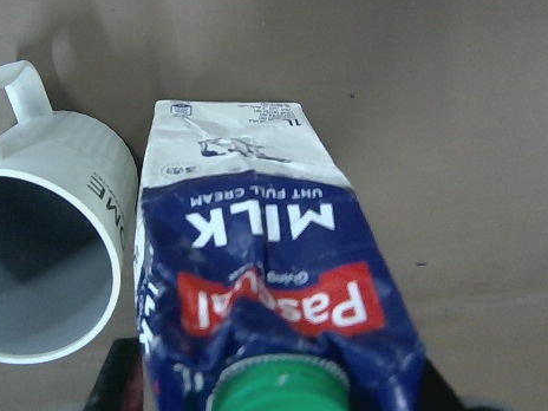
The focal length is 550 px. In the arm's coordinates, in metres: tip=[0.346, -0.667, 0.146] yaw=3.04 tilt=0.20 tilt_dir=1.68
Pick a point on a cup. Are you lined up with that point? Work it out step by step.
Cup: pixel (18, 259)
Going straight down, the gripper lands at: (233, 197)
Error right in the image ≈ -0.104 m
Error up in the image ≈ -0.013 m
Image right, in the arm's axes = (cos(yaw), sin(yaw)) = (cos(3.04), sin(3.04)) = (-0.995, 0.101)
Image up, in the arm's axes = (-sin(yaw), cos(yaw)) = (-0.101, -0.995)
Move = error right × image right + error up × image up = -0.104 × (-0.995, 0.101) + (-0.013) × (-0.101, -0.995) = (0.105, 0.002) m
Target = tip + move = (0.346, -0.667) + (0.105, 0.002) = (0.451, -0.665) m
Length of the move = √(0.105² + 0.002²) = 0.105 m
Lined up (within 0.02 m)? 0.105 ≥ 0.02, so no
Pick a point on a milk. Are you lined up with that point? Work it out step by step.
Milk: pixel (278, 272)
Going straight down, the gripper lands at: (233, 197)
Error right in the image ≈ 0.002 m
Error up in the image ≈ 0.036 m (measured parallel to the ground, though from here the point appears below the landing spot)
Image right, in the arm's axes = (cos(yaw), sin(yaw)) = (cos(3.04), sin(3.04)) = (-0.995, 0.101)
Image up, in the arm's axes = (-sin(yaw), cos(yaw)) = (-0.101, -0.995)
Move = error right × image right + error up × image up = 0.002 × (-0.995, 0.101) + 0.036 × (-0.101, -0.995) = (-0.006, -0.036) m
Target = tip + move = (0.346, -0.667) + (-0.006, -0.036) = (0.340, -0.703) m
Length of the move = √((-0.006)² + (-0.036)²) = 0.036 m
Lined up (within 0.02 m)? 0.036 ≥ 0.02, so no
